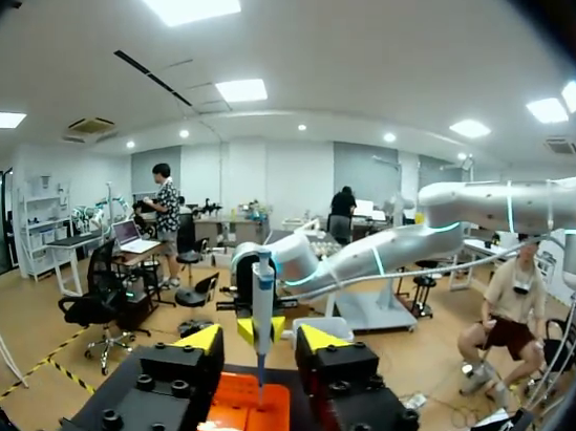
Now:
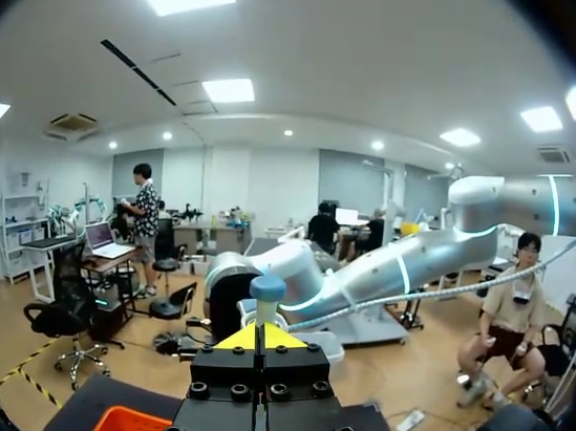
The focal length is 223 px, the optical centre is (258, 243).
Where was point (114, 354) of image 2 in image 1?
[142, 341]
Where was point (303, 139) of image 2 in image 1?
[317, 133]
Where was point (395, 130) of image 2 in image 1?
[404, 123]
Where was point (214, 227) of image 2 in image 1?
[233, 220]
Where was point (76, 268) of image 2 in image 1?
[105, 263]
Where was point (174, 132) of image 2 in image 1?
[191, 130]
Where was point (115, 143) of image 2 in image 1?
[133, 142]
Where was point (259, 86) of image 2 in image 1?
[271, 85]
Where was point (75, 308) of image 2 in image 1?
[107, 299]
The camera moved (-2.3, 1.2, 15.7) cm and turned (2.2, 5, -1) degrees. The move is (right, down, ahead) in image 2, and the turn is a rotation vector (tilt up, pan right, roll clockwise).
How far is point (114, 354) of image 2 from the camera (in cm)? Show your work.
Same point in image 1: (142, 341)
Lens distortion: too large to triangulate
Estimated depth ≈ 134.1 cm
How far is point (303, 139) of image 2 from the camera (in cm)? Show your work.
Same point in image 1: (317, 133)
Lens distortion: too large to triangulate
Estimated depth ≈ 413.1 cm
